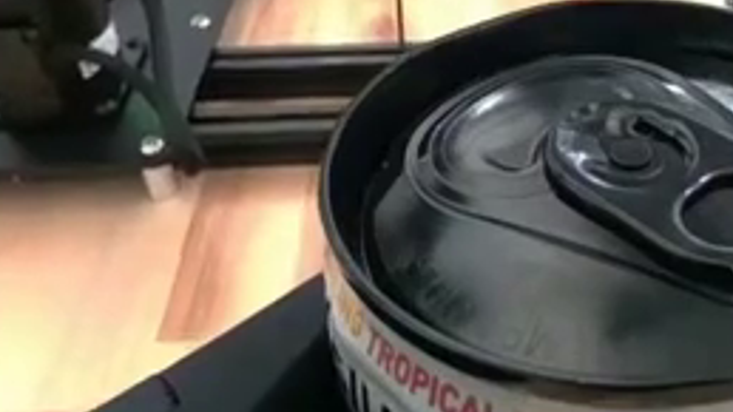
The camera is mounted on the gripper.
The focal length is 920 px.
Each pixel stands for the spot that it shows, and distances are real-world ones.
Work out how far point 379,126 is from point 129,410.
about 1.4 inches
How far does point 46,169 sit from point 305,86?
about 4.8 inches
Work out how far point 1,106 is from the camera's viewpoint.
about 17.1 inches
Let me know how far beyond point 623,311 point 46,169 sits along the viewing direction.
about 13.4 inches
